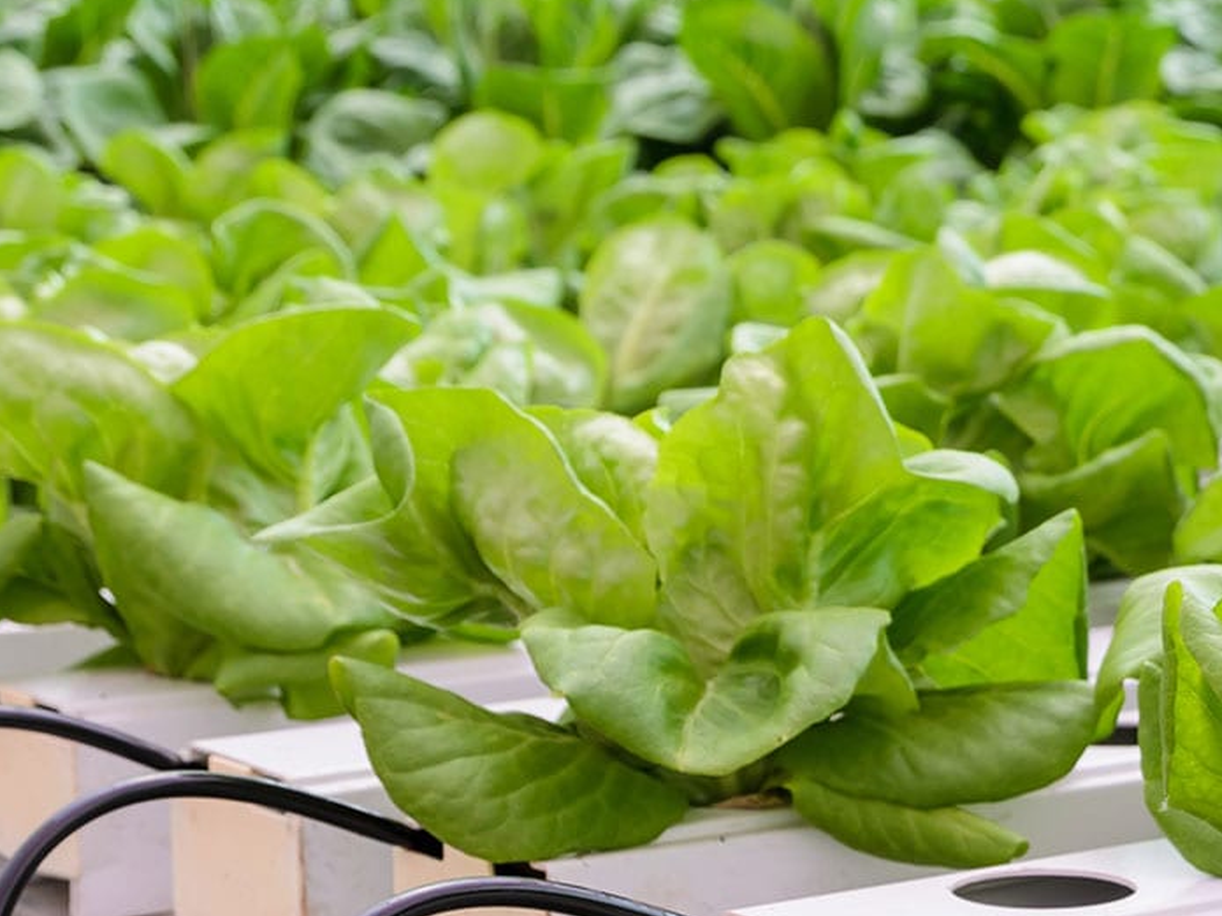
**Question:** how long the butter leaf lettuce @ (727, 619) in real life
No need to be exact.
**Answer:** approx. 0.2 m

